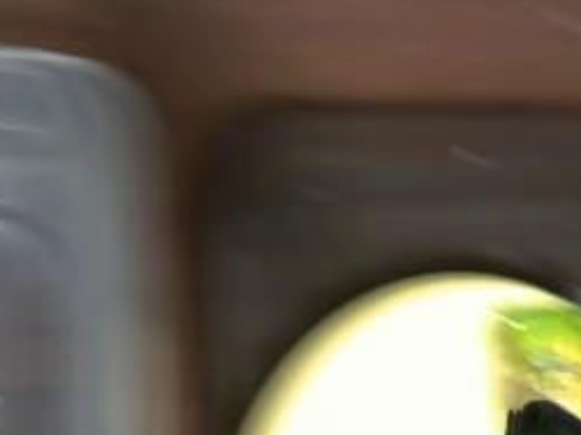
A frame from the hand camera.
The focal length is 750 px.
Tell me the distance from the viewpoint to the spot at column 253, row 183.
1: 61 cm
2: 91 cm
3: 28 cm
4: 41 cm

3

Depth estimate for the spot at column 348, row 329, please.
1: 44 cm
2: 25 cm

2

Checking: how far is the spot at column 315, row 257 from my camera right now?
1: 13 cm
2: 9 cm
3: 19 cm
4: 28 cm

4

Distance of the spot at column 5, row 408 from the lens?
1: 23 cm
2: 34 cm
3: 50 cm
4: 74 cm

1

